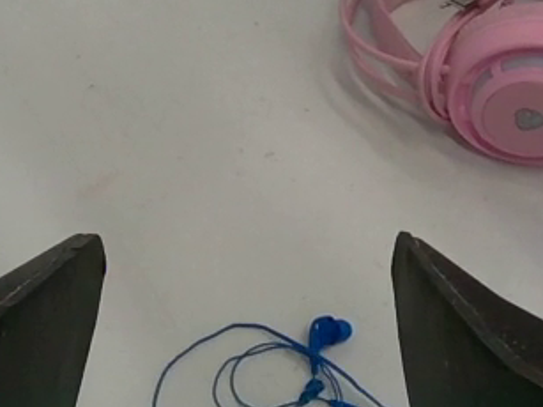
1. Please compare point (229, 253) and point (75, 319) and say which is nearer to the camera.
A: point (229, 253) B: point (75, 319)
B
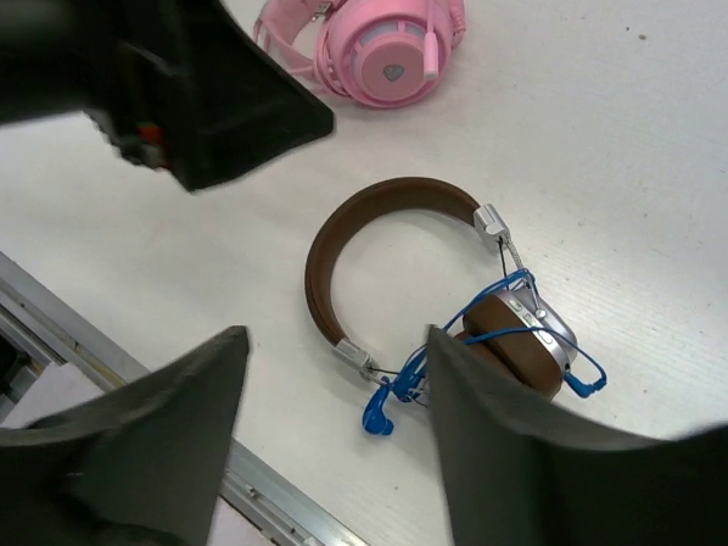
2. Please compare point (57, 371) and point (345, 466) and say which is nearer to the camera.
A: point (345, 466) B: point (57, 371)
A
